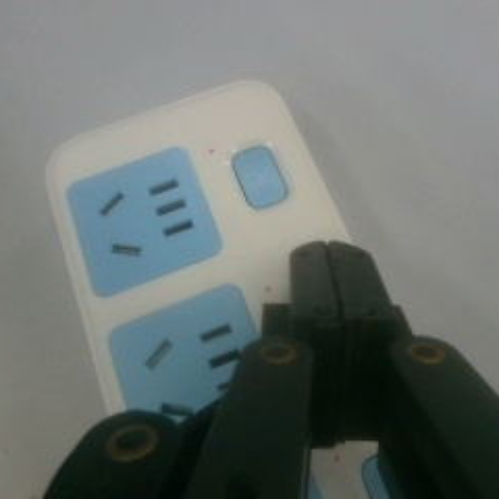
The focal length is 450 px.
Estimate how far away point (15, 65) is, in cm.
16.8
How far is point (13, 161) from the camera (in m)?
0.156
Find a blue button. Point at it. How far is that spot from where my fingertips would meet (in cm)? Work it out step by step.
Where the fingertips would meet: at (322, 275), depth ≈ 11.2 cm
Blue button: at (254, 163), depth ≈ 12.5 cm
Ahead = object depth − fingertip depth = 12.5 − 11.2 = 1.3 cm
Right of the fingertips ≈ -1.8 cm
Down from the fingertips ≈ -3.0 cm
Total distance = √(ahead² + right² + down²) = √(1.3² + (-1.8)² + (-3.0)²) = 3.7 cm
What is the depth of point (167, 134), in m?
0.127
